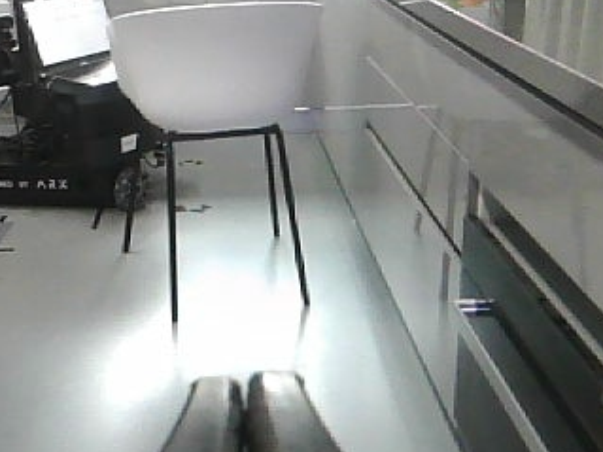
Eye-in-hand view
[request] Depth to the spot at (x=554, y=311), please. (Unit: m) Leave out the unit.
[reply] 1.2
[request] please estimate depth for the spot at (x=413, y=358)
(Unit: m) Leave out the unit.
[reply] 2.2
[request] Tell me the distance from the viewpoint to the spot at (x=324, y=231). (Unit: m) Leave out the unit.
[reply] 3.0
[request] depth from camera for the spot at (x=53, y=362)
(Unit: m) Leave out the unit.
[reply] 2.2
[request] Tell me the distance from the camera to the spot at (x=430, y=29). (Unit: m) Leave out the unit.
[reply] 1.8
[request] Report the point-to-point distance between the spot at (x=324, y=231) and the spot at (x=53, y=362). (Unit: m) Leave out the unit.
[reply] 1.1
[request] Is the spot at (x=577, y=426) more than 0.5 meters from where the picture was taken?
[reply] Yes.
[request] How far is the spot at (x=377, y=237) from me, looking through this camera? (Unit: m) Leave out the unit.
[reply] 2.6
